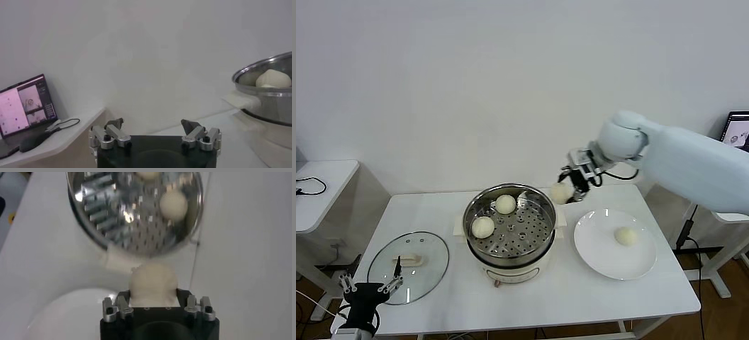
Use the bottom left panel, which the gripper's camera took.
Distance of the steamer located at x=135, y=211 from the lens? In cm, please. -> About 37.1 cm.
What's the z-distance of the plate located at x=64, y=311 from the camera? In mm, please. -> About 410 mm.
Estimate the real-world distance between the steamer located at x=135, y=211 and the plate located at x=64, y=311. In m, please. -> About 0.330 m.
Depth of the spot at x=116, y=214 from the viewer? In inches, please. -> About 13.8 in.
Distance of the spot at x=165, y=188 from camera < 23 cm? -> No.
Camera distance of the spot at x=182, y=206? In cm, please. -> About 37.9 cm.
